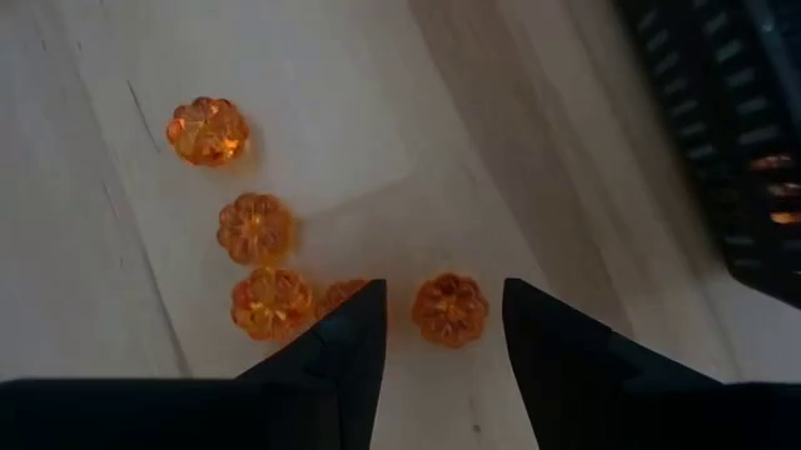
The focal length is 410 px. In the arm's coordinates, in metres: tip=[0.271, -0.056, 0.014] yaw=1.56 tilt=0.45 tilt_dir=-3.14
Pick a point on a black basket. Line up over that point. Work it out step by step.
Black basket: pixel (719, 45)
Spot straight below the gripper: (437, 292)
Offset right in the image: about 0.071 m
Offset up in the image: about 0.066 m
Image right, in the arm's axes = (cos(yaw), sin(yaw)) = (cos(1.56), sin(1.56)) = (0.011, 1.000)
Image up, in the arm's axes = (-sin(yaw), cos(yaw)) = (-1.000, 0.011)
Move = offset right * image right + offset up * image up = 0.071 * (0.011, 1.000) + 0.066 * (-1.000, 0.011) = (-0.065, 0.072) m
New position = tip + move = (0.271, -0.056) + (-0.065, 0.072) = (0.206, 0.016) m
Distance to move = sqrt((-0.065)^2 + 0.072^2) = 0.097 m
Lined up before the move (within 0.02 m)? 0.097 >= 0.02, so no
